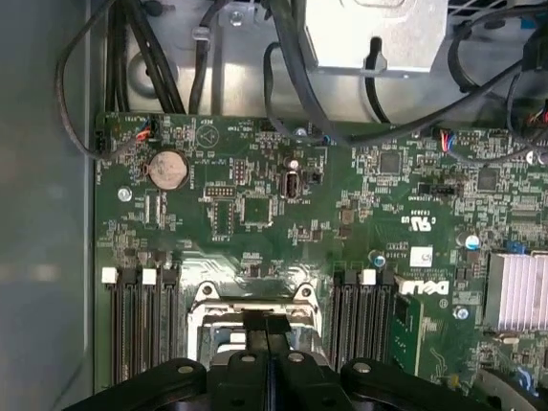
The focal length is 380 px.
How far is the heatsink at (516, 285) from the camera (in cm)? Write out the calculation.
True size ≈ 4.5 cm
Opposite edges: (516, 254), (516, 331)
Size in pixels = 331 − 254 = 77 px
Distance from the camera = focal length × true size ÷ size in pixels = 380 × 4.5 ÷ 77 = 22.2 cm
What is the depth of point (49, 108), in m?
0.157
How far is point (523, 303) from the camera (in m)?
0.214
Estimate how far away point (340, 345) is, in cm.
22.0
